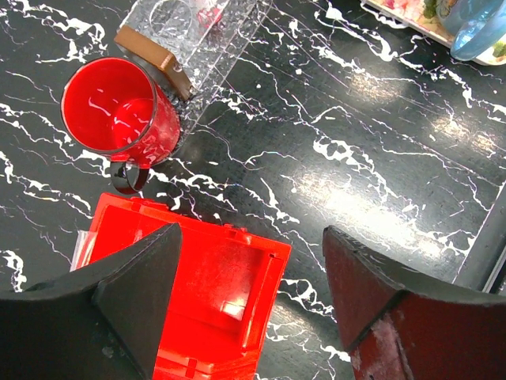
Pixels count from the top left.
What lateral correction lines the TCP up with the tray near (x=417, y=13) (millimetres)? Answer in a sentence. Centering the tool tip on the tray near (x=417, y=13) calls for a sideways translation of 185 millimeters to the right.
Suppose you drive the end effector forward by 200 millimeters. Would you still come up short of the tray near (x=417, y=13)? Answer yes or no. yes
Operator check: the red cup left or right of TCP? Answer in a sentence. Relative to the gripper, the red cup is on the left.
